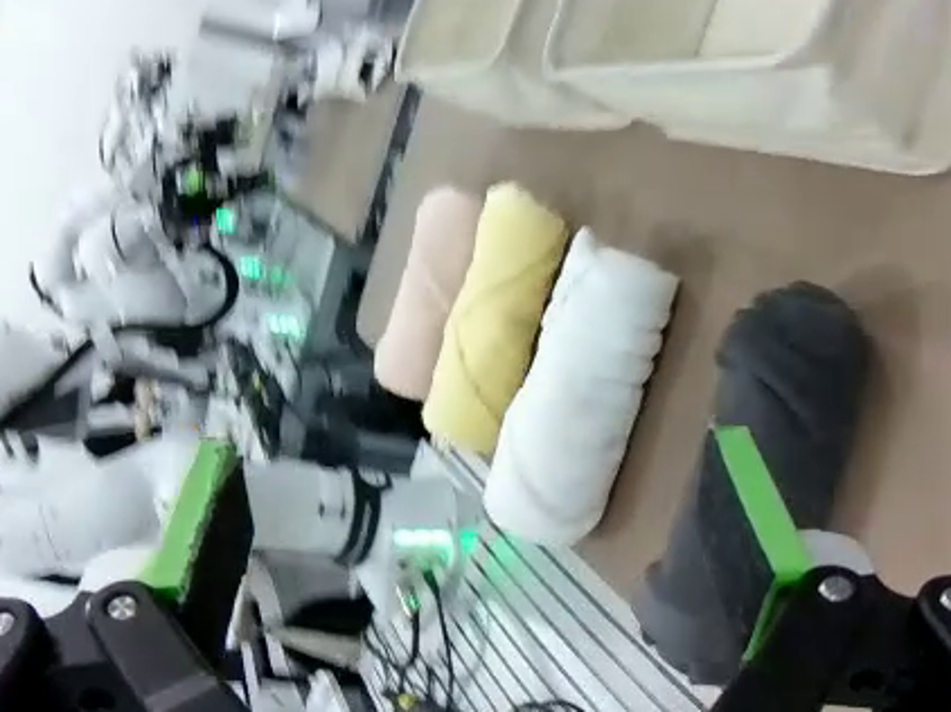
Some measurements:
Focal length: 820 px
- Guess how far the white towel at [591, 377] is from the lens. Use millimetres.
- I'd say 529 mm.
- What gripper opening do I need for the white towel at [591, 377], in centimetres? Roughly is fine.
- Around 8 cm, I'd say.
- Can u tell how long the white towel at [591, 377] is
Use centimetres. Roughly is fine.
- It's 21 cm long.
